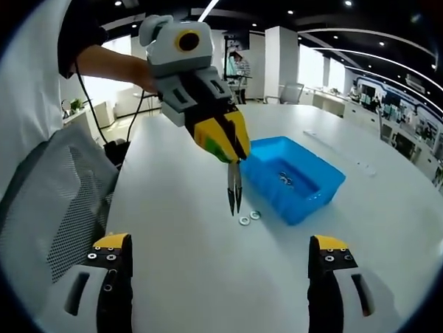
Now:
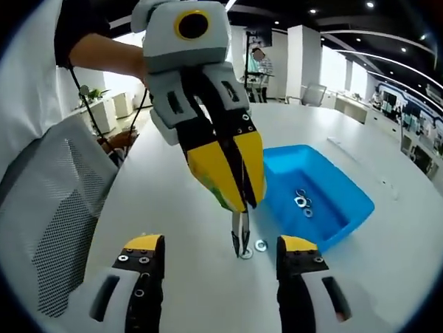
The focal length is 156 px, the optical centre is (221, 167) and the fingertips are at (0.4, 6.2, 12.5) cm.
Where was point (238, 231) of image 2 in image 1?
[233, 186]
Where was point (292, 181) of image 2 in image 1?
[274, 166]
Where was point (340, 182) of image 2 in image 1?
[314, 163]
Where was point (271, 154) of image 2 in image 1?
[255, 145]
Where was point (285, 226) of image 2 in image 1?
[272, 198]
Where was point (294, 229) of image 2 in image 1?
[279, 200]
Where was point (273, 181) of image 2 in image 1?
[259, 167]
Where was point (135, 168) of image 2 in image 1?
[134, 169]
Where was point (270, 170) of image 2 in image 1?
[255, 158]
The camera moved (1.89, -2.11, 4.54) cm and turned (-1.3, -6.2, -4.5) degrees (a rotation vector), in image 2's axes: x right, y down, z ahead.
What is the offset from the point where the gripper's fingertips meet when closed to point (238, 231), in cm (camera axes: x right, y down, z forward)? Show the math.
In image 1: (233, 186)
Lens distortion: too large to triangulate
Depth ≈ 11.5 cm
Right of the camera ≈ 1.3 cm
Down from the camera ≈ 5.1 cm
Offset = (right, down, depth) - fingertips = (1.3, 5.1, 11.5) - (0.4, 6.2, 12.5) = (0.9, -1.1, -1.0) cm
Between the fingers? maybe
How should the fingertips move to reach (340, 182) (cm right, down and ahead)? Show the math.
In image 1: (314, 163)
Lens distortion: too large to triangulate
Depth ≈ 18.3 cm
Right of the camera ≈ 17.6 cm
Down from the camera ≈ 2.3 cm
Offset = (right, down, depth) - fingertips = (17.6, 2.3, 18.3) - (0.4, 6.2, 12.5) = (17.2, -3.9, 5.8) cm
Between the fingers? no
